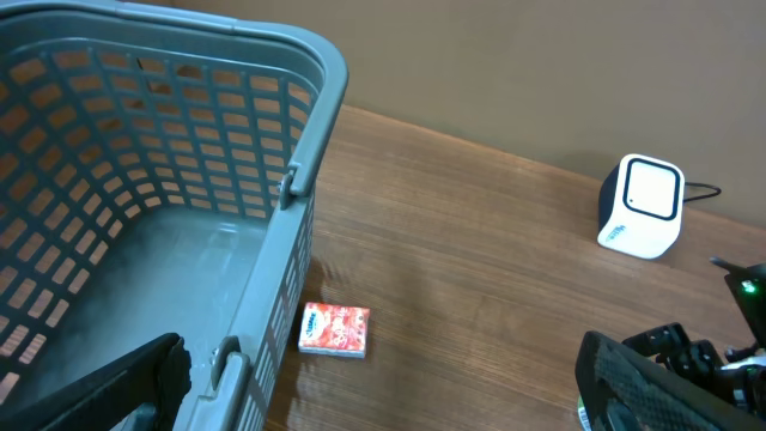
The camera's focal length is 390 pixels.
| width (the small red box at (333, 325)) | 7.0cm. |
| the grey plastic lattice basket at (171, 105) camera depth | 38.6cm. |
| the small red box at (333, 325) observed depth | 42.9cm. |
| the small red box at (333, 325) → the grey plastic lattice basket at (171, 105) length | 28.3cm. |
